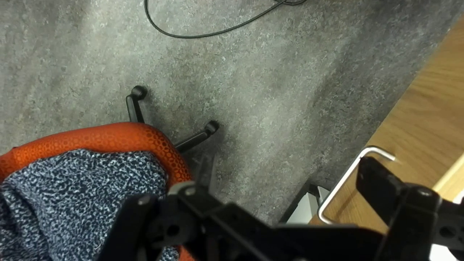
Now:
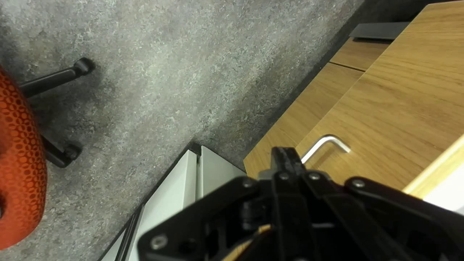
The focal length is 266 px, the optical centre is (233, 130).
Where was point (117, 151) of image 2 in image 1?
[240, 195]
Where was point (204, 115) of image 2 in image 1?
[317, 157]
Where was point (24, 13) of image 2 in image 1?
[168, 94]
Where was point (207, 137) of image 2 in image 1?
[322, 178]
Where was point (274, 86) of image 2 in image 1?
hidden
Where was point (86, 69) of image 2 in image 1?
[214, 130]
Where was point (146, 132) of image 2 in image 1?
[264, 176]
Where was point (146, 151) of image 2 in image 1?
[266, 193]
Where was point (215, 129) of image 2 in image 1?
[330, 169]
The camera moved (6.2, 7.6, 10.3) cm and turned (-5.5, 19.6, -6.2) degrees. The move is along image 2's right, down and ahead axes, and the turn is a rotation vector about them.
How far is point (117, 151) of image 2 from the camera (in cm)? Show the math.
In image 1: (240, 195)
Lens distortion: small
Corrected for the turn = (240, 195) rotated by (5.5, -19.6, 6.2) degrees = (141, 166)
Disparity in x = 141 - 117 = 24 px
Pixels from centre = 141 - 233 = -92 px
Depth = (focal length * move right - pixels from centre * move ahead) / disparity = (266 * 6.2 - (-92) * 10.3) / 24 = (1649.2 - (-947.6)) / 24 = 2596.8 / 24 = 108.2 cm
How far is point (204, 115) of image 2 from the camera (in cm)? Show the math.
In image 1: (317, 157)
Lens distortion: small
Corrected for the turn = (317, 157) rotated by (5.5, -19.6, 6.2) degrees = (221, 134)
Disparity in y = 134 - 115 = 19 px
Pixels from centre = 134 - 130 = 4 px
Depth = (focal length * move down - pixels from centre * move ahead) / disparity = (266 * 7.6 - 4 * 10.3) / 19 = (2021.6 - 41.2) / 19 = 1980.4 / 19 = 104.2 cm
